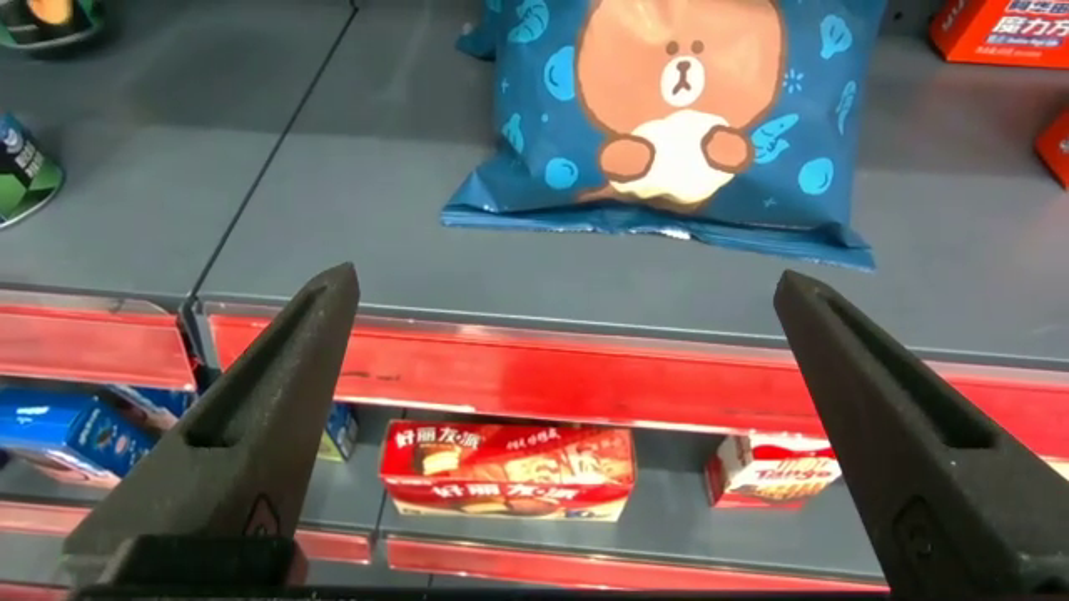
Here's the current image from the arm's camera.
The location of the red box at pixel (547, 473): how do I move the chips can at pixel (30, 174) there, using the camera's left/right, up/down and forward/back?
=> right 272mm, then down 232mm, then forward 244mm
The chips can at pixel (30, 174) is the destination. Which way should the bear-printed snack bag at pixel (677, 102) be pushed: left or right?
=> left
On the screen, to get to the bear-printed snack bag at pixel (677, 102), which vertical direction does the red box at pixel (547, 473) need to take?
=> up
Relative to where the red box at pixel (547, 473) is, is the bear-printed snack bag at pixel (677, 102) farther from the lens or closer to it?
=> closer
